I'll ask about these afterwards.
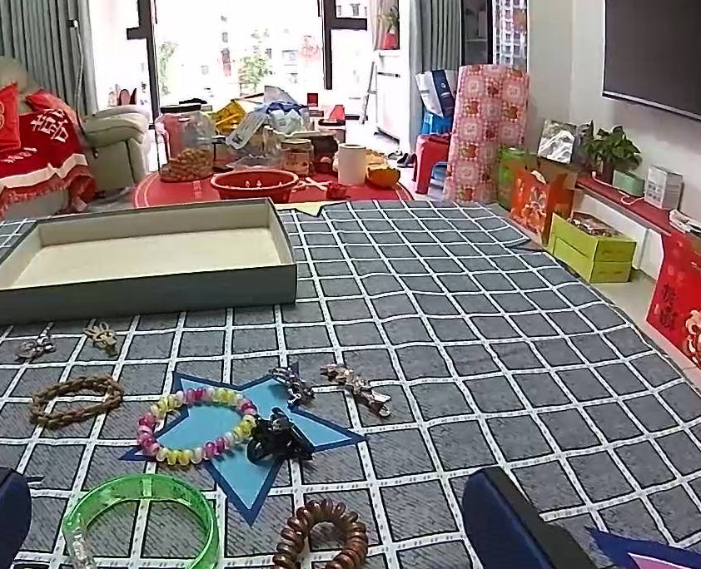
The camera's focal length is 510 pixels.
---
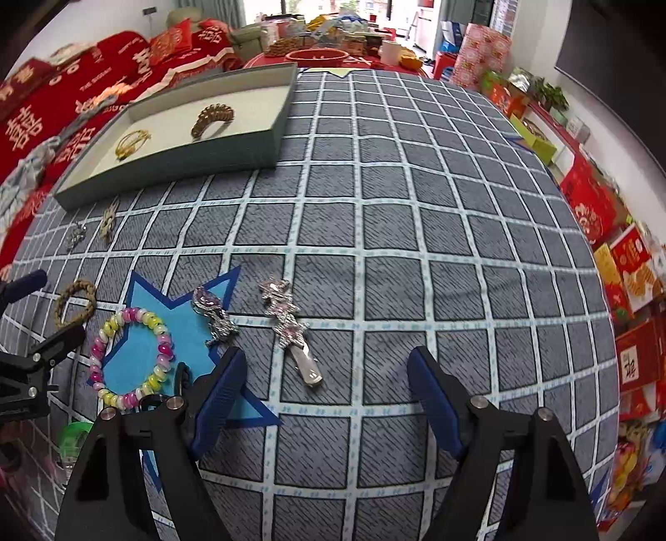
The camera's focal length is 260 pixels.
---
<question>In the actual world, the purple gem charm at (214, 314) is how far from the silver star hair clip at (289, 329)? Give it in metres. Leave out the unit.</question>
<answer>0.041</answer>
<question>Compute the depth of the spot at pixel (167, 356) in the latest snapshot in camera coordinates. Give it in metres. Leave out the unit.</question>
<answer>0.115</answer>
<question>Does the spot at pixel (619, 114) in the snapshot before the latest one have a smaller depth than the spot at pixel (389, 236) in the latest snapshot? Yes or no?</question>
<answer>no</answer>
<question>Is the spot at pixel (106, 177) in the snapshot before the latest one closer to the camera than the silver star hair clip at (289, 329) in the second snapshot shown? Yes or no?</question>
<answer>no</answer>
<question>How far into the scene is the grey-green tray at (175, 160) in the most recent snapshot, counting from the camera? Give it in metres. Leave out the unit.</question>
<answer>0.164</answer>
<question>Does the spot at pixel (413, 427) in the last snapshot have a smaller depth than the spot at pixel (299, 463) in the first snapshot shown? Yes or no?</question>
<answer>yes</answer>
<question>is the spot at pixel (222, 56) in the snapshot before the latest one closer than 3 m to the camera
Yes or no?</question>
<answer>no</answer>
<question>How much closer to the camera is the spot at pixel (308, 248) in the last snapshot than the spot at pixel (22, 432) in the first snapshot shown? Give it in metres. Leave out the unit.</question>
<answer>0.111</answer>
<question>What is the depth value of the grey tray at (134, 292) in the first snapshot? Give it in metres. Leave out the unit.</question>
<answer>0.395</answer>
